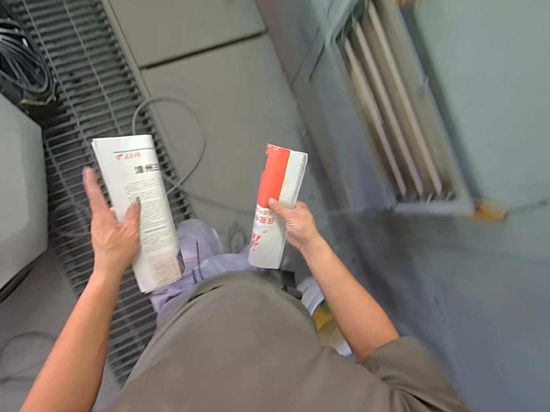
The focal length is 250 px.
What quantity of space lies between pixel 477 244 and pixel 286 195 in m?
0.644

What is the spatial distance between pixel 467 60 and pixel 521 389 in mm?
1122

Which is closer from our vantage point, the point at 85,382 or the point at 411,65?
the point at 85,382

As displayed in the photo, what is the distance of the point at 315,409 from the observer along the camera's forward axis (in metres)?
0.205

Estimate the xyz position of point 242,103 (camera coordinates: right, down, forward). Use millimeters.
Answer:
(-186, -588, 1407)

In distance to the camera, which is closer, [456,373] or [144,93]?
[456,373]

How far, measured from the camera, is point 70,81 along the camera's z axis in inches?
51.52

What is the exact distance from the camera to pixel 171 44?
54.85 inches

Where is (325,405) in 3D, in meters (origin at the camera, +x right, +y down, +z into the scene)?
(0.043, 0.170, 0.210)

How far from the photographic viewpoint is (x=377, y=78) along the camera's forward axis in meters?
0.743

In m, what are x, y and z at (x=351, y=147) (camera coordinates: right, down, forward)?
(0.314, -0.243, 1.013)

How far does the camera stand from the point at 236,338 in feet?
1.016

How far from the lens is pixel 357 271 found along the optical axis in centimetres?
153.9

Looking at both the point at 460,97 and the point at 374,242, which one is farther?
the point at 374,242

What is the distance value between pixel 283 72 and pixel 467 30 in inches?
40.49

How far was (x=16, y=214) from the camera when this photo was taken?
29.81 inches

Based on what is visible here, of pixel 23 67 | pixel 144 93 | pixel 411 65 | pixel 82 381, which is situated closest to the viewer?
pixel 82 381

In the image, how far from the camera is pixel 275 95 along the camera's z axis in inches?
55.77

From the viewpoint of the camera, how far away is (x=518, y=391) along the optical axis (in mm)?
890

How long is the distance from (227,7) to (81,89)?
95.5 cm

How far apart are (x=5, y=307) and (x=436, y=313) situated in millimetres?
1907

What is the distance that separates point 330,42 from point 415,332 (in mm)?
1351

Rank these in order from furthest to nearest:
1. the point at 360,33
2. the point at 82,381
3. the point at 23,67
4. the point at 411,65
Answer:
the point at 23,67
the point at 360,33
the point at 411,65
the point at 82,381
